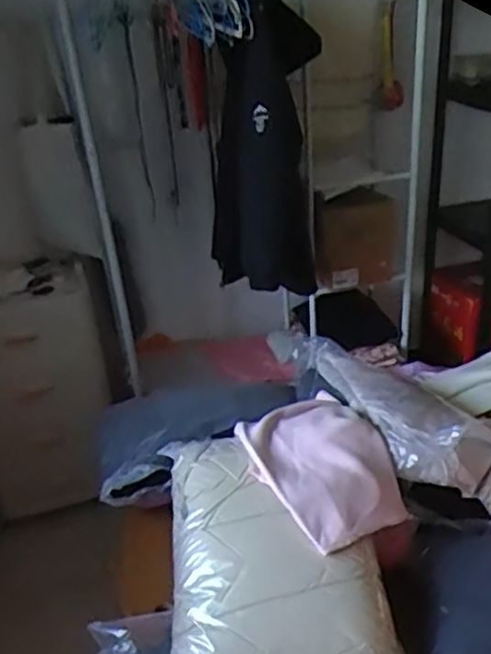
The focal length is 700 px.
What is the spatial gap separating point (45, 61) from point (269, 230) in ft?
2.984

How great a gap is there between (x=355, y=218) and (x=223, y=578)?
133.5 cm

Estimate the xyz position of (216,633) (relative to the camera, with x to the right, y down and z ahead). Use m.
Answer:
(-0.045, 0.468, 1.043)

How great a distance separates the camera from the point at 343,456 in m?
1.214

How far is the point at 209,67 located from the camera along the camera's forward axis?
211.4cm

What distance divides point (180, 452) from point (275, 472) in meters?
0.231

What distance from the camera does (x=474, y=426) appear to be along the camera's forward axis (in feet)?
3.997

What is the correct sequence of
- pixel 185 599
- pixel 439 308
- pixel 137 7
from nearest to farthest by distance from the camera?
pixel 185 599
pixel 137 7
pixel 439 308

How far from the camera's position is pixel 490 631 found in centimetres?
107.8

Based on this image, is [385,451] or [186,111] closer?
[385,451]

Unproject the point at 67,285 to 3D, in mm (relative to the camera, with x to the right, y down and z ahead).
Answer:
(-511, -115, 2110)

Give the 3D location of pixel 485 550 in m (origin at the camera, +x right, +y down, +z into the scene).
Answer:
(0.422, 0.392, 1.181)

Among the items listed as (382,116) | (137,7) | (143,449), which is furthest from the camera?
(382,116)

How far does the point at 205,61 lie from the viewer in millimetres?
2142

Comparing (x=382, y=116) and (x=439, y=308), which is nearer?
(x=382, y=116)

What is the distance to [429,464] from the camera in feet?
4.058

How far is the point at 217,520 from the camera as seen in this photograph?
1186 mm

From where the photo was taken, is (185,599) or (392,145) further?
(392,145)

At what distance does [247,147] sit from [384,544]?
1.047 meters

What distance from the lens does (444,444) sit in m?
1.220

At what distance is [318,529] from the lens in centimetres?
110.4

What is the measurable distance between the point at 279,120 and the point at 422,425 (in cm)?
84.8

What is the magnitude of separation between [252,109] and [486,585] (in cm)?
120.0
